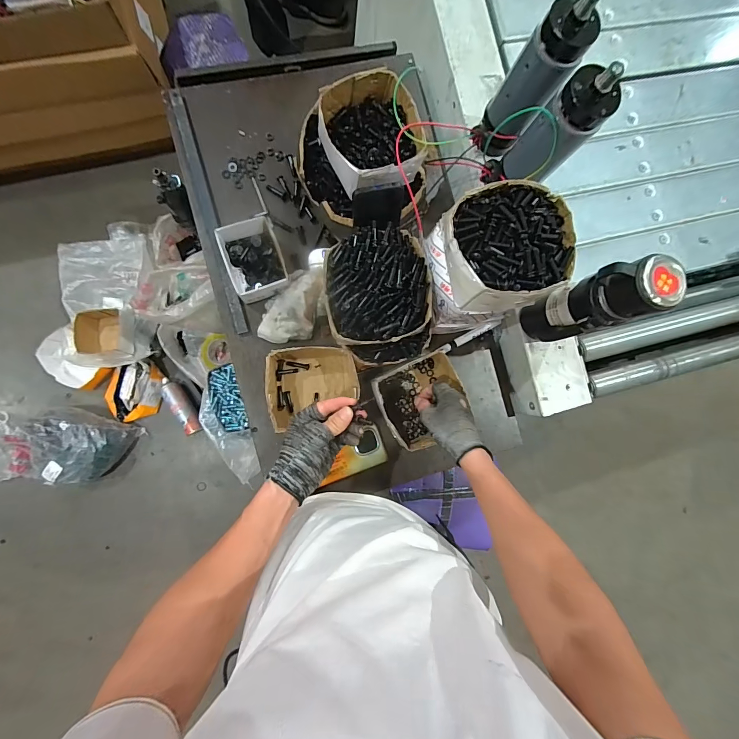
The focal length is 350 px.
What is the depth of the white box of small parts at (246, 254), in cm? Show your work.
Opposite edges: (240, 221), (266, 299)
Actual size parallel to the image plane ≈ 14.1 cm
Size in pixels = sqrt((266 - 240)^2 + (299 - 221)^2) = 82 px
Depth = focal length * actual size / size in pixels = 350 * 14.1 / 82 = 60.2 cm
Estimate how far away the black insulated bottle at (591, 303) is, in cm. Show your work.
Opposite edges: (519, 321), (685, 274)
Actual size parallel to the image plane ≈ 25.3 cm
Size in pixels = sqrt((685 - 519)^2 + (321 - 274)^2) = 173 px
Depth = focal length * actual size / size in pixels = 350 * 25.3 / 173 = 51.2 cm
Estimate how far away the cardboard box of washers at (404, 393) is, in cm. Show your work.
Opposite edges: (393, 369), (432, 446)
Actual size parallel to the image plane ≈ 15.2 cm
Size in pixels = sqrt((432 - 393)^2 + (446 - 369)^2) = 86 px
Depth = focal length * actual size / size in pixels = 350 * 15.2 / 86 = 61.9 cm
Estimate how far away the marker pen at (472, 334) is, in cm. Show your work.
Opposite edges: (437, 352), (501, 319)
Actual size parallel to the image plane ≈ 13.6 cm
Size in pixels = sqrt((501 - 437)^2 + (352 - 319)^2) = 72 px
Depth = focal length * actual size / size in pixels = 350 * 13.6 / 72 = 66.1 cm
